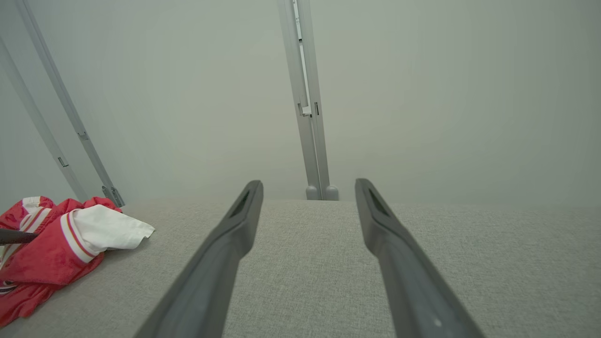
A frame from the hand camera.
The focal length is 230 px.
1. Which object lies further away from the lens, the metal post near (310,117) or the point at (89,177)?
I'd go with the point at (89,177).
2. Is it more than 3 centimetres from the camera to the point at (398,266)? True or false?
True
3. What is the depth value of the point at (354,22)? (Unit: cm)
Approximately 53.1 centimetres.
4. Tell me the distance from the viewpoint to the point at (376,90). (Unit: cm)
Around 57.5 centimetres.
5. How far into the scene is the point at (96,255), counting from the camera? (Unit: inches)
Roughly 13.1 inches.
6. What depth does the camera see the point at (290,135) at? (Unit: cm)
Depth: 70.4 centimetres.
